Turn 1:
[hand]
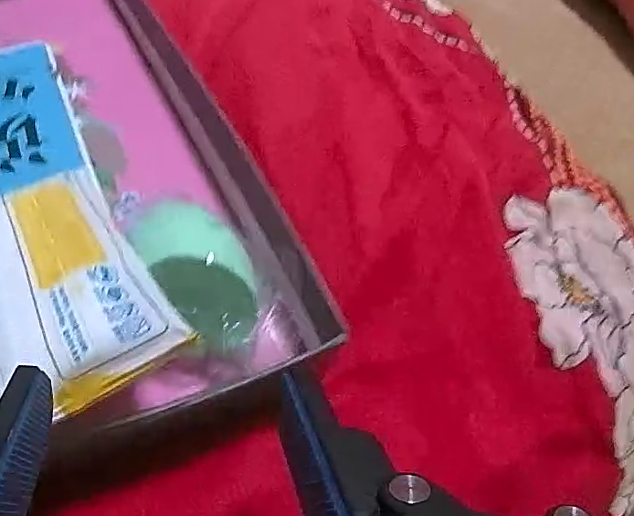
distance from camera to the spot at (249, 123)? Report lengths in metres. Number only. 0.252
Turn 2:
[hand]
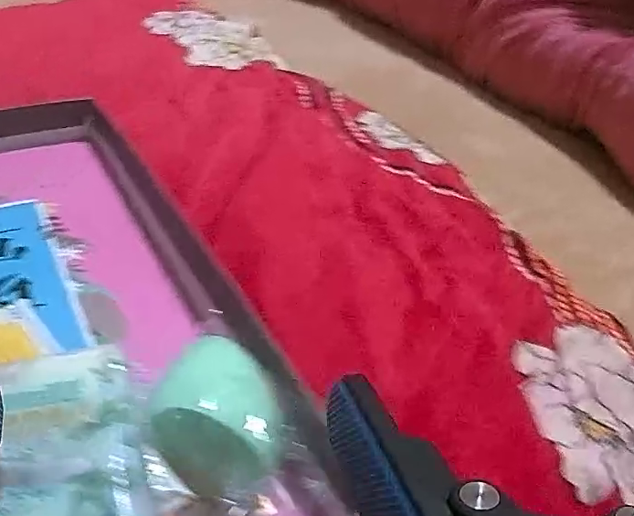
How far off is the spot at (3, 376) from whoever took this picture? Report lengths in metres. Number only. 0.134
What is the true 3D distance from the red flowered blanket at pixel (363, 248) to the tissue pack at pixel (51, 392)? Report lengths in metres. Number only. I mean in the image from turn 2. 0.192
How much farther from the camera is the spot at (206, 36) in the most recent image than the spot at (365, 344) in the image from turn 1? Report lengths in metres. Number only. 0.344
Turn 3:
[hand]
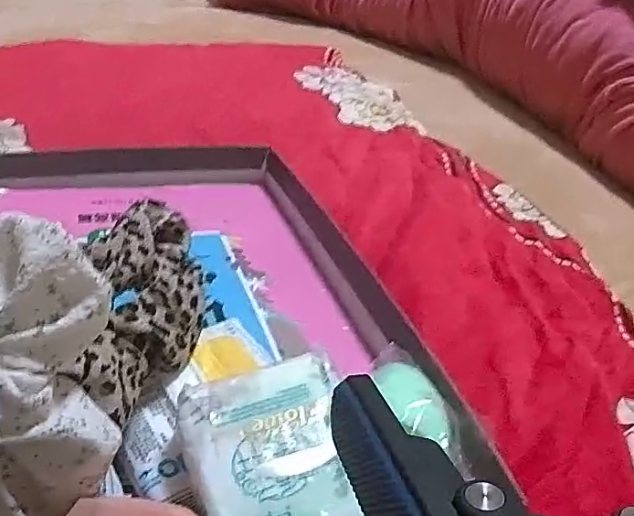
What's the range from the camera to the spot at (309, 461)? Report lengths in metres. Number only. 0.162
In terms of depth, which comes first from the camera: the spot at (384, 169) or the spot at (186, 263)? spot at (186, 263)
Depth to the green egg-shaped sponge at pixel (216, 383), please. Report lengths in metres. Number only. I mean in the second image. 0.164
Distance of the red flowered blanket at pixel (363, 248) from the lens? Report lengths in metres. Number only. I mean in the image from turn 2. 0.295
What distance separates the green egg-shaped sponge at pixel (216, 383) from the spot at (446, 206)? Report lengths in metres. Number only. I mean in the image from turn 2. 0.227
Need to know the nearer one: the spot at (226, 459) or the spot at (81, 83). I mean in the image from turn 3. spot at (226, 459)
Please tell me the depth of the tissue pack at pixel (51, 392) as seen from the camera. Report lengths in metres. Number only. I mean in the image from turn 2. 0.131
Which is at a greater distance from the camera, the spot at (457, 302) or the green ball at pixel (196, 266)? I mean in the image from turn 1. spot at (457, 302)
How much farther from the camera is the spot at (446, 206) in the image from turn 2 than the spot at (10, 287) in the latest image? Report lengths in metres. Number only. 0.211
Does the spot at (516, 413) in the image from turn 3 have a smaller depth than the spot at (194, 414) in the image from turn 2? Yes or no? no
